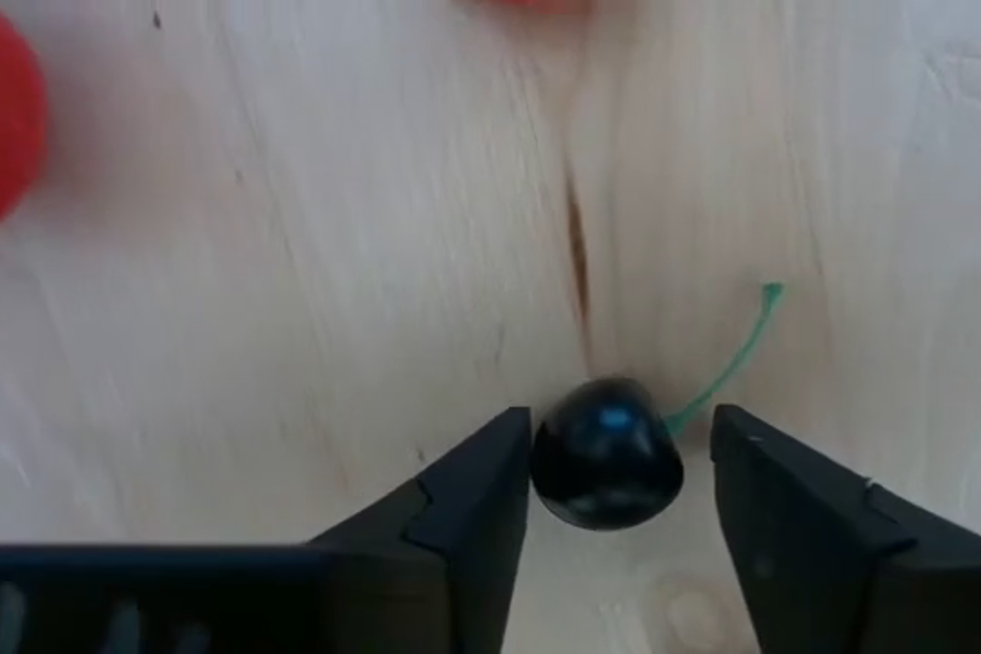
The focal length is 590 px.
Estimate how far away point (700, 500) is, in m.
0.121
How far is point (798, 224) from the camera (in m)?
0.113
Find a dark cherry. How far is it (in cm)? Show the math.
Position in the image: (605, 476)
Endpoints: (567, 395), (635, 523)
Apparent size = √((635 − 567)² + (523 − 395)²) = 145 px
Real size ≈ 2.5 cm
Distance from the camera = focal length × real size ÷ apparent size = 590 × 2.5 ÷ 145 = 10.2 cm
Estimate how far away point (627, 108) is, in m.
0.109
